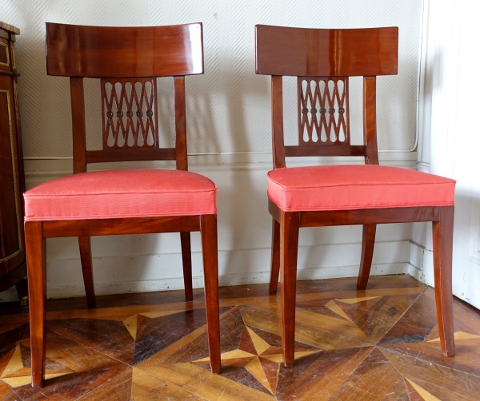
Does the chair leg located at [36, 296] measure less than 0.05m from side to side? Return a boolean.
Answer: True
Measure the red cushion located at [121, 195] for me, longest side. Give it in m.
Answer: Approximately 0.44m
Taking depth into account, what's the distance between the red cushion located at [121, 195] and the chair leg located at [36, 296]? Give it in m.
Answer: Approximately 0.31m
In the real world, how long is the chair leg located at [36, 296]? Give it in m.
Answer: Approximately 0.38m
